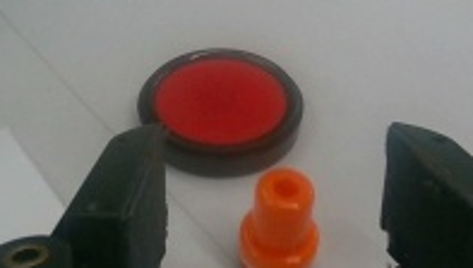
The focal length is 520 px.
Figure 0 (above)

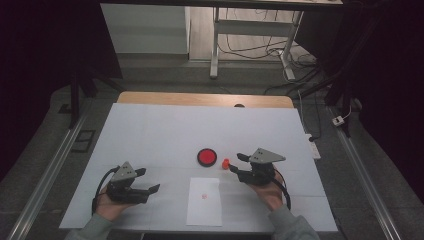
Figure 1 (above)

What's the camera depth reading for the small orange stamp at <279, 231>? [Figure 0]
Approx. 0.159 m.
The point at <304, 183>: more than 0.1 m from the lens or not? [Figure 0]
Yes.
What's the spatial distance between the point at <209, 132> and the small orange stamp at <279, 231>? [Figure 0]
Approx. 0.062 m.
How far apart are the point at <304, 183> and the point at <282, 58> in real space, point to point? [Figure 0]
Approx. 0.118 m.
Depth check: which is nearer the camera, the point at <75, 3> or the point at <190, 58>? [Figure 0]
The point at <190, 58>.
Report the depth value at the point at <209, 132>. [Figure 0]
Approx. 0.207 m.
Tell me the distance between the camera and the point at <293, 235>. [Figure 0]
Approx. 0.160 m.
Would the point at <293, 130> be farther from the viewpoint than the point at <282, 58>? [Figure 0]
No.
